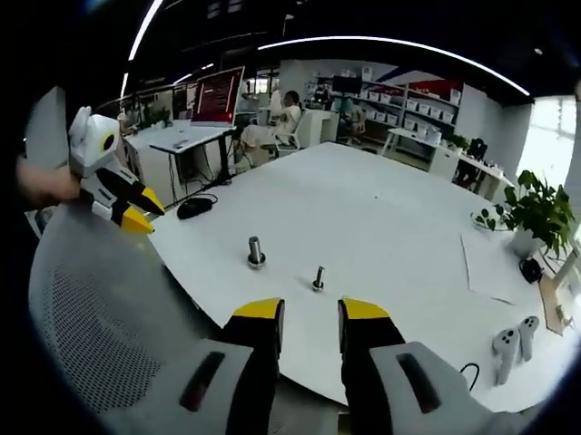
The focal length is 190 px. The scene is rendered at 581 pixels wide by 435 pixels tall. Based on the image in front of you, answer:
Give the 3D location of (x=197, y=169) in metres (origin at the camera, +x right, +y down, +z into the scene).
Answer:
(-1.383, -0.621, 2.181)

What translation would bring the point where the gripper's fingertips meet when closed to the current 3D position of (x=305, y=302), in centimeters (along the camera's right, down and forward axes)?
(-0.8, 9.2, 17.9)

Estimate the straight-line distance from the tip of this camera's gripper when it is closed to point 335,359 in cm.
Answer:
18.6

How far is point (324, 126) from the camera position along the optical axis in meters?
4.013

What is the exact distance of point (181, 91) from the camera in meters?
3.495

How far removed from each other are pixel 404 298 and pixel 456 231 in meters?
0.388

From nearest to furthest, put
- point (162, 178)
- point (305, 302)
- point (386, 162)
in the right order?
point (305, 302) → point (386, 162) → point (162, 178)

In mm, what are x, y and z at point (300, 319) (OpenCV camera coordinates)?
(-4, 167, 279)

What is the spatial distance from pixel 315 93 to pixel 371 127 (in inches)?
72.02

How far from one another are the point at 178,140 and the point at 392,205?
81.2 centimetres

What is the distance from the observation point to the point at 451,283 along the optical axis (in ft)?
1.088

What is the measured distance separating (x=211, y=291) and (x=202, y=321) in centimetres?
6.2

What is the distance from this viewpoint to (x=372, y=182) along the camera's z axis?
0.732 meters

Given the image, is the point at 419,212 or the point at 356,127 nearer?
the point at 419,212

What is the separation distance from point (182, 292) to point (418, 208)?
72.7 centimetres

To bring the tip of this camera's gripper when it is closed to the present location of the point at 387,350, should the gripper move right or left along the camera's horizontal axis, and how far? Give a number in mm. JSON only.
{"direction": "right", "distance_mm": 19}

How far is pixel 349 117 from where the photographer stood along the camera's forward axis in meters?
4.085

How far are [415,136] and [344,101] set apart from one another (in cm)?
189.7

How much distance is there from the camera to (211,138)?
1.860ft

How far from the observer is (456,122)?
10.878ft

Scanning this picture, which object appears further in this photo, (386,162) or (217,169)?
(217,169)

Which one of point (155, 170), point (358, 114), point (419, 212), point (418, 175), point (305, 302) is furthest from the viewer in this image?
point (358, 114)

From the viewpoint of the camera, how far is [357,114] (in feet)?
13.706

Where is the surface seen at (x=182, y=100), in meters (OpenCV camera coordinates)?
(-3.171, -3.069, 3.613)

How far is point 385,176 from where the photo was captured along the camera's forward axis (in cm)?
81.2

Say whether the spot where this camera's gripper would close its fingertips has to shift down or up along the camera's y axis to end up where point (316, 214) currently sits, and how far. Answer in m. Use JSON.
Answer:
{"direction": "up", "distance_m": 0.061}
